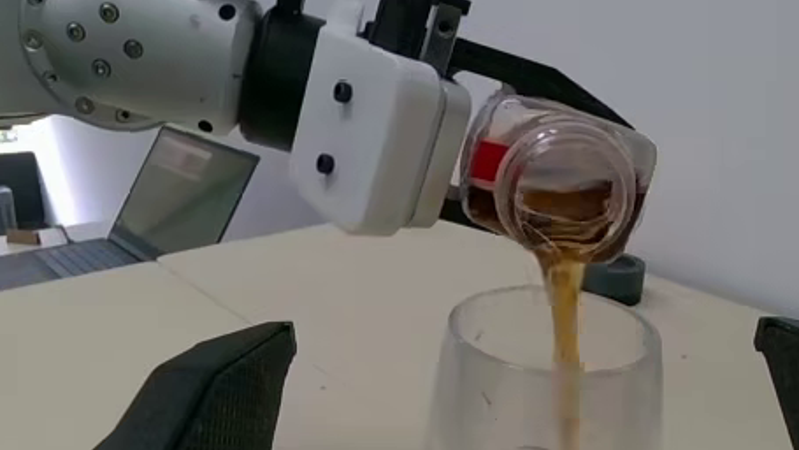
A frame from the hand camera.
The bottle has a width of 1.9 inches.
